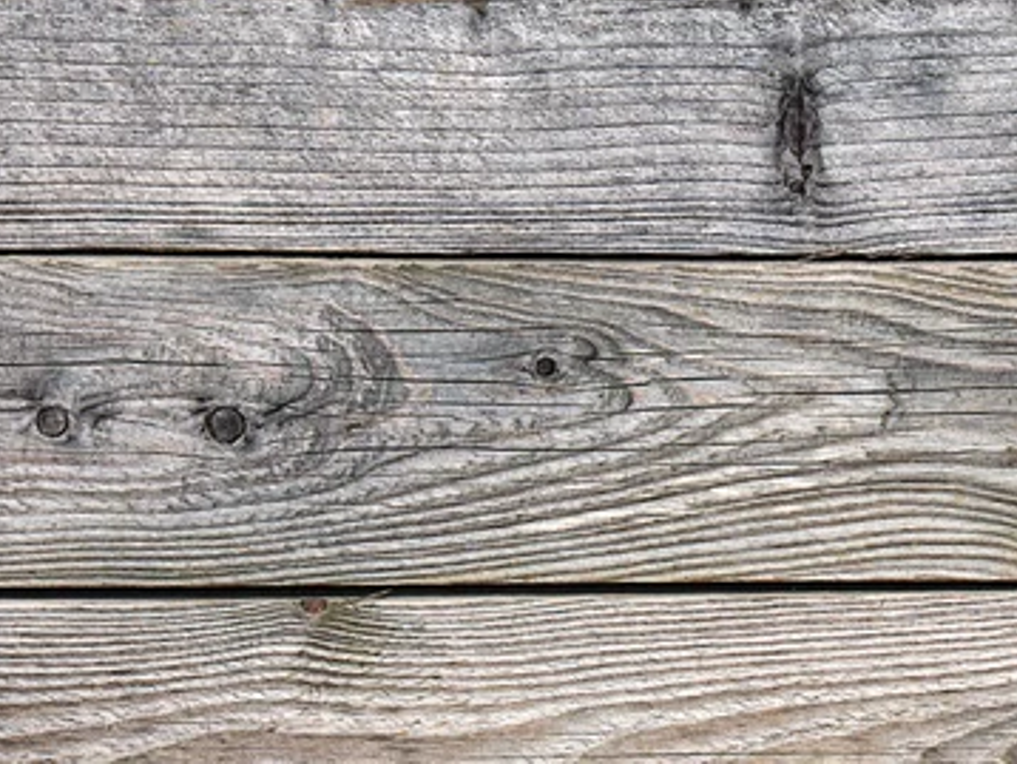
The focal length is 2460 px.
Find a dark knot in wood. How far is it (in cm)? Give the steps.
Location: (799, 134)
Edges: (799, 75), (799, 194)
Apparent span = 194 - 75 = 119 px
Physical span: about 5.0 cm
Depth = focal length * physical span / apparent span = 2460 * 5.0 / 119 = 103.4 cm
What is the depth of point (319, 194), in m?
1.027
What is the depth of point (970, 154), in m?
1.032
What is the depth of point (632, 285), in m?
1.037
